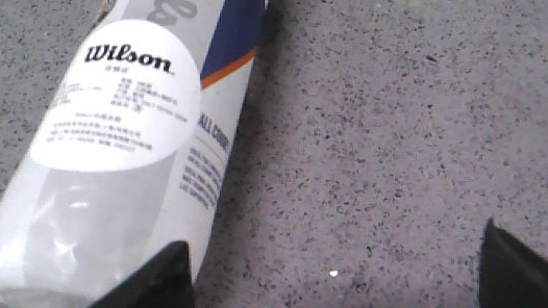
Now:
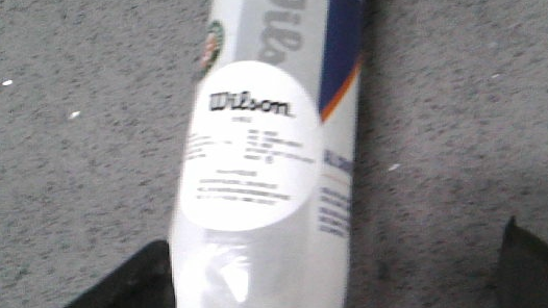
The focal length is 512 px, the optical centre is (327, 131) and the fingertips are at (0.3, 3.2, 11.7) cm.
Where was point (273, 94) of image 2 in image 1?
[155, 50]
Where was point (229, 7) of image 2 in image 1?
out of view
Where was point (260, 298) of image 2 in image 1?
[97, 252]
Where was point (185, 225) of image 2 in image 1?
[28, 168]
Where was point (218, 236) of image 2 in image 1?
[61, 178]
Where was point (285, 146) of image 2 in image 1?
[158, 99]
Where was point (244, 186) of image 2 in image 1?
[103, 130]
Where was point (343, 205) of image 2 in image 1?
[212, 175]
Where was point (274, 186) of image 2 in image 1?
[137, 134]
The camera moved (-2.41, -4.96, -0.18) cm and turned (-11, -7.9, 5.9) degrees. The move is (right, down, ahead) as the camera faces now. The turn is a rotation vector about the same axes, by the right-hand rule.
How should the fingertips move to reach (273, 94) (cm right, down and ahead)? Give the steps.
Same point in image 1: (155, 50)
Lens distortion: small
With the camera's turn undone = (155, 50) rotated by (11, 7.9, -5.9) degrees = (212, -35)
Disparity in y = -35 - 94 = -129 px
Pixels from centre = -35 - 131 = -166 px
Depth = (focal length * move down - pixels from centre * move ahead) / disparity = (512 * (-4.96) - (-166) * (-0.18)) / (-129) = (-2539.52 - 29.88) / (-129) = -2569.4 / (-129) = 19.9 cm
Right of the camera = (x - centre x) * depth / focal length = (273 - 327) * 19.9 / 512 = -2.1 cm
Down from the camera = (y - centre y) * depth / focal length = (94 - 131) * 19.9 / 512 = -1.4 cm
Offset = (right, down, depth) - fingertips = (-2.1, -1.4, 19.9) - (0.3, 3.2, 11.7) = (-2.4, -4.6, 8.2) cm
If I closed now, would that point be between the fingertips? no
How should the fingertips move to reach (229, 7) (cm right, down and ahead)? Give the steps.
Same point in image 1: out of view, so can't triangulate
Depth: about 22.2 cm
Right of the camera = (x - centre x) * depth / focal length = (229 - 327) * 22.2 / 512 = -4.2 cm
Down from the camera = (y - centre y) * depth / focal length = (7 - 131) * 22.2 / 512 = -5.4 cm
Offset = (right, down, depth) - fingertips = (-4.2, -5.4, 22.2) - (0.3, 3.2, 11.7) = (-4.5, -8.6, 10.5) cm
If I closed now, would that point be between the fingertips? no
